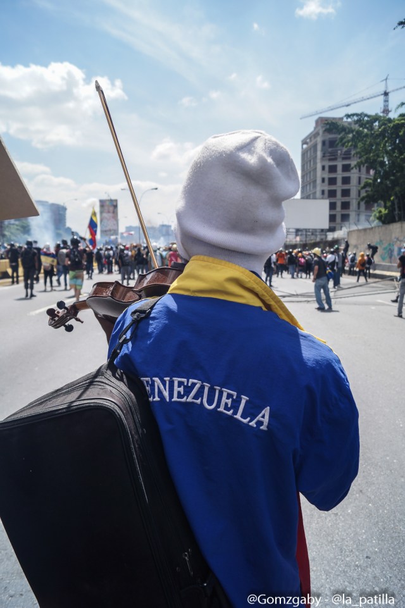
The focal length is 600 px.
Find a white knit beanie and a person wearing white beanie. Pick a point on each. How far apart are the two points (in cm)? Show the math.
White knit beanie: at (236, 198), depth: about 122.1 cm
Person wearing white beanie: at (242, 377), depth: about 116.0 cm
Offset in the image plane: about 35.6 cm
Depth offset = 122.1 - 116.0 = 6.1 cm
Straight-line distance = sqrt(offset in the image plane^2 + depth offset^2) = sqrt(35.6^2 + 6.1^2) = 36.1 cm
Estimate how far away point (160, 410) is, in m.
1.188
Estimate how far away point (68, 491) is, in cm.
113.3
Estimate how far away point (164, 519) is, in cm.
113.7
